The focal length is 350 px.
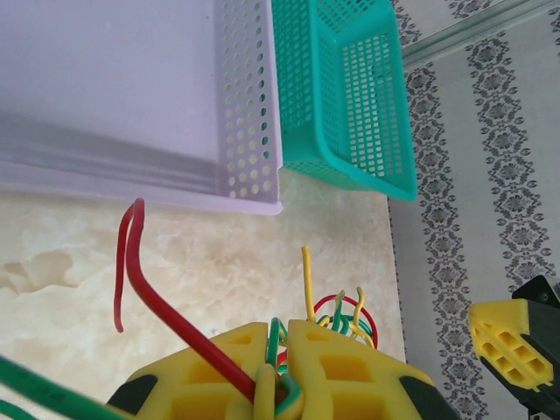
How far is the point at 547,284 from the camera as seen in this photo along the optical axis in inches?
12.14

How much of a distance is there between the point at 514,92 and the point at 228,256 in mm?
623

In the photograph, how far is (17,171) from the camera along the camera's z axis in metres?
0.162

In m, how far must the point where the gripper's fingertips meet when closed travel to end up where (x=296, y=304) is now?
0.342

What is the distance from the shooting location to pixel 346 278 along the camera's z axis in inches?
20.56

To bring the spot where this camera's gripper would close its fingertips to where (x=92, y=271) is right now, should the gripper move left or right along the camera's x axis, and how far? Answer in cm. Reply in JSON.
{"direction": "left", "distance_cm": 13.7}

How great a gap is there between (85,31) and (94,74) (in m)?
0.036

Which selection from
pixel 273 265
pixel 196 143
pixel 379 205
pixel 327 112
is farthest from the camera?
pixel 379 205

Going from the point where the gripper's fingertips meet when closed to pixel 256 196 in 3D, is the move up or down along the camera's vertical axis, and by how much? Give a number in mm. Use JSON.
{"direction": "up", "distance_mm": 50}

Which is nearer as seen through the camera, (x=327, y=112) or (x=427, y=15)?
(x=327, y=112)

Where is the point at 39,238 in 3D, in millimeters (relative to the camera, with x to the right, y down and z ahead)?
(-161, 18, 234)

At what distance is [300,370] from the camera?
6.6 cm

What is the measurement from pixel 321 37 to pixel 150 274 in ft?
1.619

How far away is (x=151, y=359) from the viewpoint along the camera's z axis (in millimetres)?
279

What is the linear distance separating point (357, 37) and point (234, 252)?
1.517 ft

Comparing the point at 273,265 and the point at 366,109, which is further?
the point at 366,109

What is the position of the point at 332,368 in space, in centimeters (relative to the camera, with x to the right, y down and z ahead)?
(1.2, 3.3, 7.2)

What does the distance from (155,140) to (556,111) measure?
0.663 m

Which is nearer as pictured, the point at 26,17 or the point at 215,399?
the point at 215,399

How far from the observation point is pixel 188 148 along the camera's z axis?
0.338 metres

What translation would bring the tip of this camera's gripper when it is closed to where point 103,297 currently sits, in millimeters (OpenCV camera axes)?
(-130, 30, 165)

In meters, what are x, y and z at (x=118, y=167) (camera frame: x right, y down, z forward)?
(-0.128, -0.037, 0.282)

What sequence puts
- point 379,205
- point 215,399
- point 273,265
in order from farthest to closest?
point 379,205 → point 273,265 → point 215,399

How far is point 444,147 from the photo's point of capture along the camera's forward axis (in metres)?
0.703

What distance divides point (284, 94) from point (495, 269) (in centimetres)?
51.0

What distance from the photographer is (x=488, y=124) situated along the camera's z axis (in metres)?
0.653

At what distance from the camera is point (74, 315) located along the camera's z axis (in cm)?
24.2
